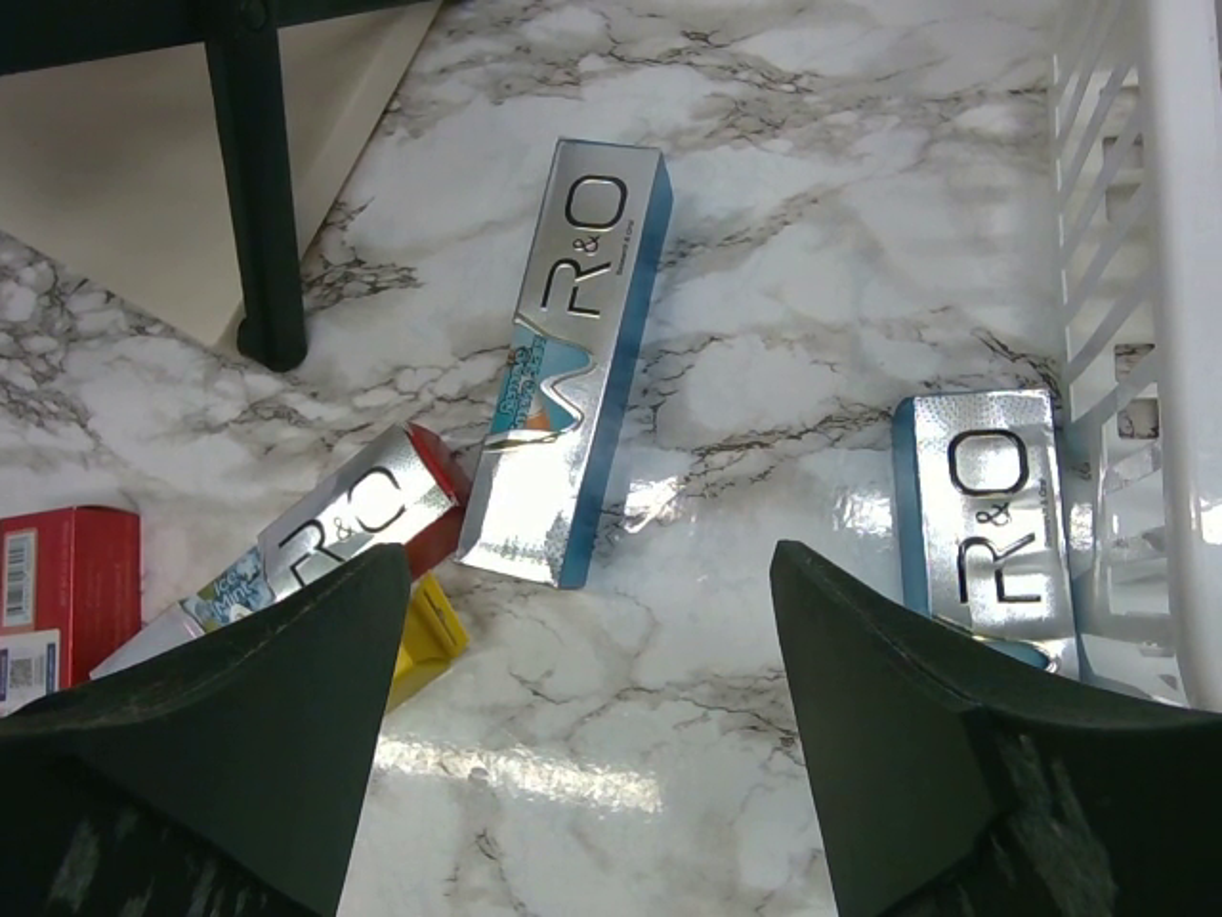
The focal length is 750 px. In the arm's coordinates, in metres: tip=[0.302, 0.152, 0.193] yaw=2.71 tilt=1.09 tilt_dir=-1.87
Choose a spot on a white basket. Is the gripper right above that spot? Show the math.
White basket: at (1138, 568)
Spot straight below the gripper: (701, 589)
Error right in the image ~ 0.143 m
Error up in the image ~ 0.002 m
Image right, in the arm's axes = (cos(yaw), sin(yaw)) = (cos(2.71), sin(2.71)) = (-0.908, 0.418)
Image up, in the arm's axes = (-sin(yaw), cos(yaw)) = (-0.418, -0.908)
Move = error right * image right + error up * image up = 0.143 * (-0.908, 0.418) + 0.002 * (-0.418, -0.908) = (-0.131, 0.058) m
Goal = tip + move = (0.302, 0.152) + (-0.131, 0.058) = (0.171, 0.210) m
Distance to move = sqrt((-0.131)**2 + 0.058**2) = 0.143 m
Lined up (within 0.02 m)? 0.143 >= 0.02, so no
